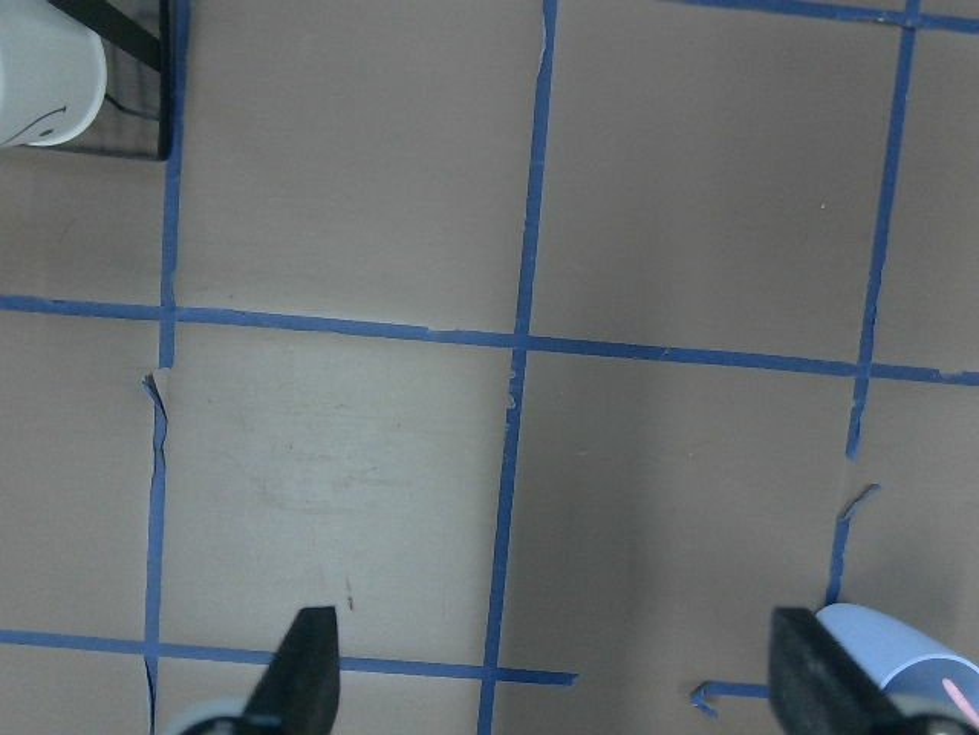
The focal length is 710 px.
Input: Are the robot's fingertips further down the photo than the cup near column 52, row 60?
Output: yes
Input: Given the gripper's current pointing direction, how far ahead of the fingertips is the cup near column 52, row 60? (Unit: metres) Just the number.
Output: 0.218
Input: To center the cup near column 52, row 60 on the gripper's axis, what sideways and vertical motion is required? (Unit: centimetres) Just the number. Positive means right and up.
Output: -23.7, 19.1
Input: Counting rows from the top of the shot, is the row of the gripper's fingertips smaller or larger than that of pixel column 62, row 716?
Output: smaller
